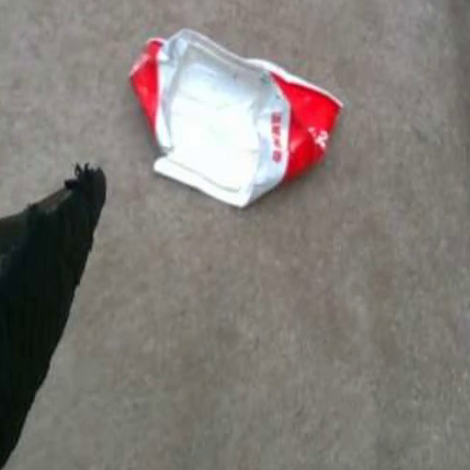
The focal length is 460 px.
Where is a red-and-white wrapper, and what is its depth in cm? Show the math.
Pixel: (234, 119)
Edge pixels: (131, 81), (316, 163)
Size in pixels = sqrt((316 - 131)**2 + (163 - 81)**2) = 202 px
Actual size ~ 14.0 cm
Depth = focal length * actual size / size in pixels = 460 * 14.0 / 202 = 31.9 cm
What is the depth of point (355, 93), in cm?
40.2
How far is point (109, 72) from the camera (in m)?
0.370
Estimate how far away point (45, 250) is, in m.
0.095
